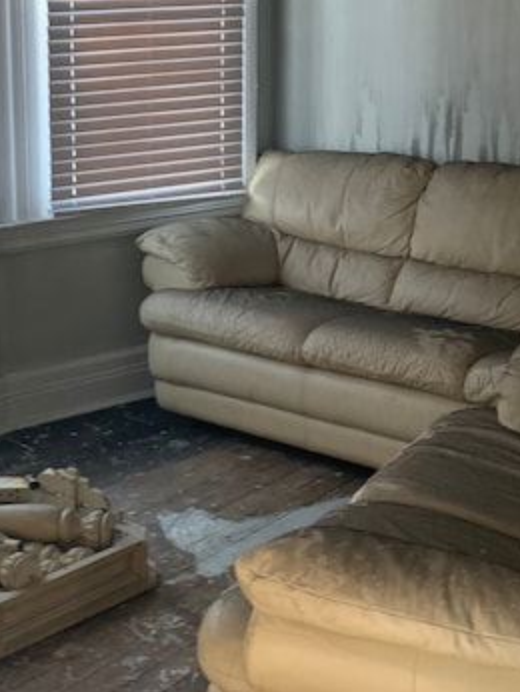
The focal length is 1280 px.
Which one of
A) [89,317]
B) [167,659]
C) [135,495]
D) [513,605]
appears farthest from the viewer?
[89,317]

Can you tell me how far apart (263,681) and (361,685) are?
6.8 inches

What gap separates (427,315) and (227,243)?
80cm

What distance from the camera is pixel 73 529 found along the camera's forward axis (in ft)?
11.1

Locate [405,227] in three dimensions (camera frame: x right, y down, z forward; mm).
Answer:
(517, -432, 4688)

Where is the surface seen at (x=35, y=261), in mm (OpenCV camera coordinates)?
(-829, -312, 4684)

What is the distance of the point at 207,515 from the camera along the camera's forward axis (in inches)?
156

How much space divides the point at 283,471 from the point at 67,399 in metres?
0.97

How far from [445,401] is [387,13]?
174 centimetres

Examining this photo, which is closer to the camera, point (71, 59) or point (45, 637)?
point (45, 637)

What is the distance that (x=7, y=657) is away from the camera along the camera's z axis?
310 centimetres

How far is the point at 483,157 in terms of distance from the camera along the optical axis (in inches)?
192

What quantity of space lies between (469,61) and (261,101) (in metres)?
0.93

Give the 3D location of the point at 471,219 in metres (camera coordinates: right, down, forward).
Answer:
(0.72, -0.44, 4.52)

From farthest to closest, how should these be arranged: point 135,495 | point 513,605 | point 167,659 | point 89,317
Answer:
point 89,317 → point 135,495 → point 167,659 → point 513,605

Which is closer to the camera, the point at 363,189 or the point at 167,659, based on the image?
the point at 167,659

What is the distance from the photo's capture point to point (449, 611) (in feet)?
6.54

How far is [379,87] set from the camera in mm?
5081

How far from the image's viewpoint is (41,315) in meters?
4.75

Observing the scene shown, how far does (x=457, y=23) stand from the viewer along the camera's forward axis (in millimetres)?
4823

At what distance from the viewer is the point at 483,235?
4.49m

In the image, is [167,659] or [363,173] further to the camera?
[363,173]

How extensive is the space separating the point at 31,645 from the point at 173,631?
1.16 ft
